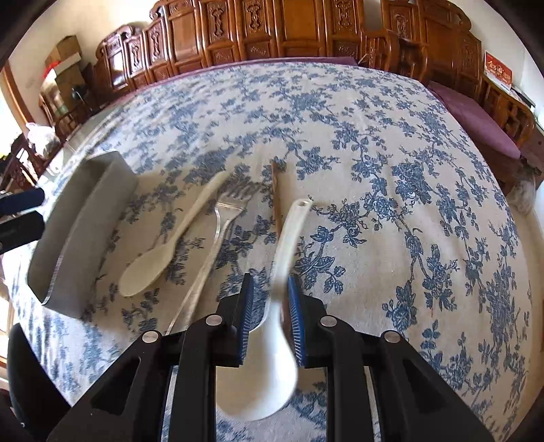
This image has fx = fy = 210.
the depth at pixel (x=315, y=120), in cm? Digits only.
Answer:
25
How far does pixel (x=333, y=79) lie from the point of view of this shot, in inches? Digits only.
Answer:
14
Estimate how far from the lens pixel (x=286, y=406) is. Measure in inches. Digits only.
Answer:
4
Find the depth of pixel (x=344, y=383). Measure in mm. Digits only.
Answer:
46
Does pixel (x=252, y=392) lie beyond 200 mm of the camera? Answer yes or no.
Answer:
no
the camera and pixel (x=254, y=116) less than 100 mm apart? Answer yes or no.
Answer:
no
